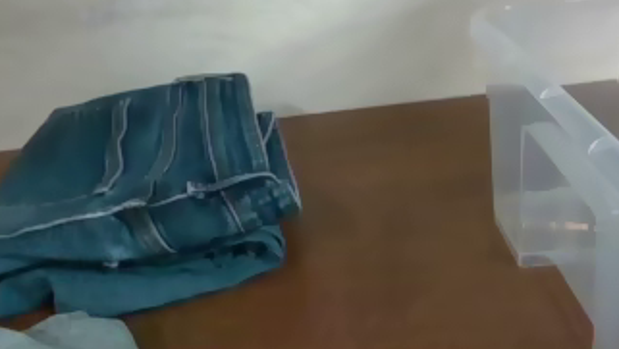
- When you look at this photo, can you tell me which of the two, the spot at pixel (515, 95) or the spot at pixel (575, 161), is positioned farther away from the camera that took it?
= spot at pixel (515, 95)
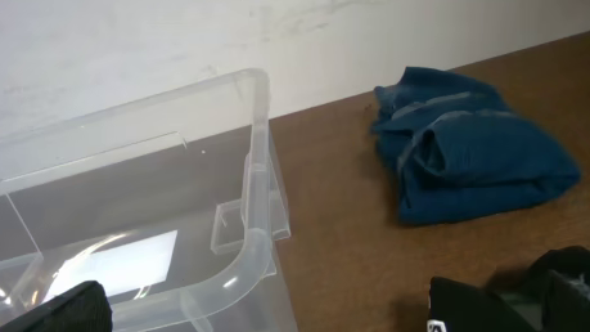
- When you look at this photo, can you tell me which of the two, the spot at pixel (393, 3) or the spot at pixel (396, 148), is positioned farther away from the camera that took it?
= spot at pixel (393, 3)
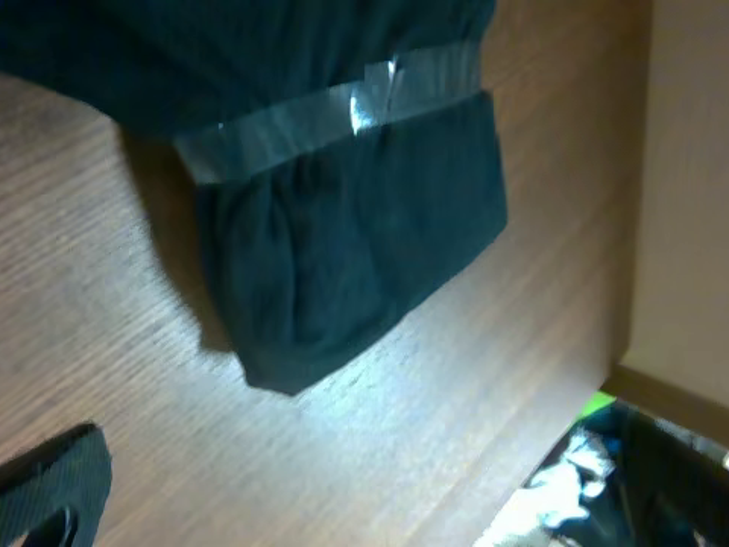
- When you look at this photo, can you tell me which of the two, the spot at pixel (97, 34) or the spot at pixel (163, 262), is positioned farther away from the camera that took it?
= spot at pixel (163, 262)
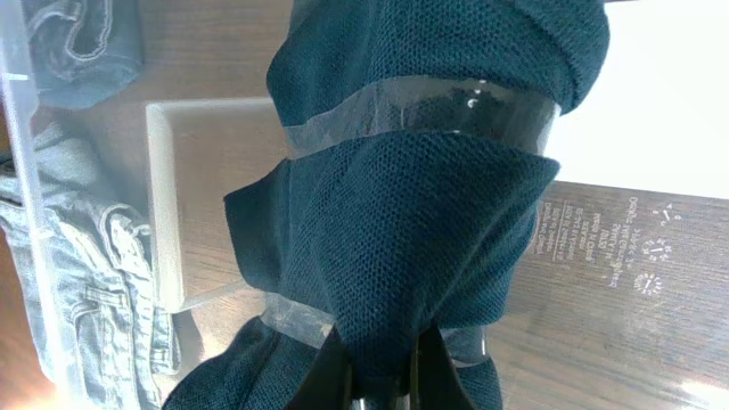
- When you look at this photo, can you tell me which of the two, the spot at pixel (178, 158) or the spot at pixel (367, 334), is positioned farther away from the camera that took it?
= spot at pixel (178, 158)
